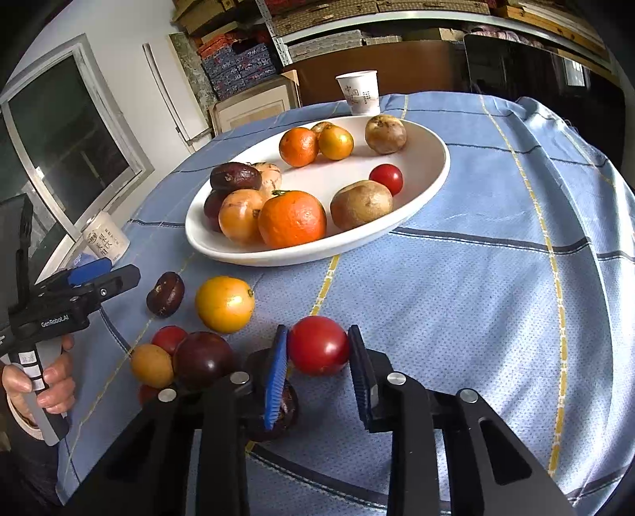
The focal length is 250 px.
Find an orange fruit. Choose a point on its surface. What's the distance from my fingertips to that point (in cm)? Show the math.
Where the fingertips would meet: at (321, 338), depth ≈ 12.9 cm
Orange fruit: at (294, 217), depth ≈ 14.4 cm
Ahead = object depth - fingertip depth = 14.4 - 12.9 = 1.5 cm
Right of the fingertips ≈ -1.6 cm
Down from the fingertips ≈ -6.8 cm
Distance = sqrt(ahead^2 + right^2 + down^2) = sqrt(1.5^2 + (-1.6)^2 + (-6.8)^2) = 7.1 cm
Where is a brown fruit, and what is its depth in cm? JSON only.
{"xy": [164, 300], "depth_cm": 17.6}
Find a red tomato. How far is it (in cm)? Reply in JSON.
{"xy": [316, 341], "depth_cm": 10.9}
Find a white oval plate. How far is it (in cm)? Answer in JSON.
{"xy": [422, 162], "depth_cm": 19.5}
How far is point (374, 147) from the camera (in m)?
0.228
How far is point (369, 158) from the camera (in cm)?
24.0
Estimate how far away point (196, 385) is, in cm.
11.0
